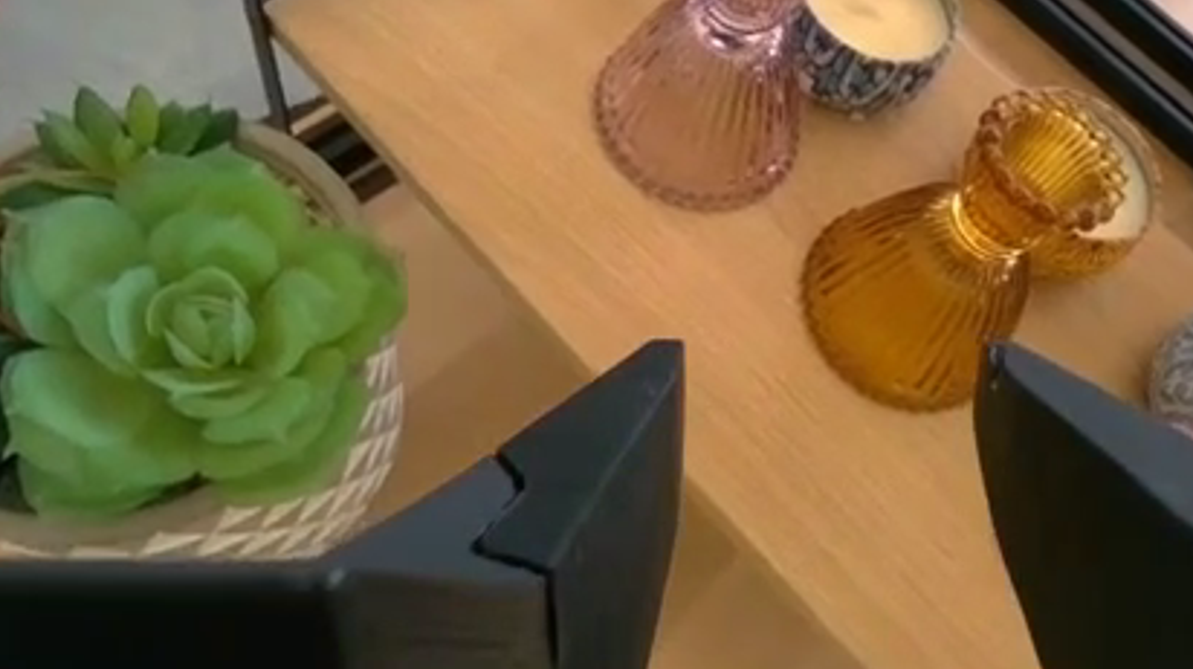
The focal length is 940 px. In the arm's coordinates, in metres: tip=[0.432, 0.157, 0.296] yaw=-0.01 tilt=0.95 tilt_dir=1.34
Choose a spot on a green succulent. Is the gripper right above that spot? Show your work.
Green succulent: at (207, 308)
Spot straight below the gripper: (609, 614)
Error right in the image ≈ -0.109 m
Error up in the image ≈ 0.066 m
Image right, in the arm's axes = (cos(yaw), sin(yaw)) = (cos(-0.01), sin(-0.01)) = (1.000, -0.010)
Image up, in the arm's axes = (-sin(yaw), cos(yaw)) = (0.010, 1.000)
Move = error right × image right + error up × image up = -0.109 × (1.000, -0.010) + 0.066 × (0.010, 1.000) = (-0.108, 0.067) m
Target = tip + move = (0.432, 0.157) + (-0.108, 0.067) = (0.324, 0.224) m
Distance to move = √((-0.108)² + 0.067²) = 0.127 m
Lined up (within 0.02 m)? 0.127 ≥ 0.02, so no
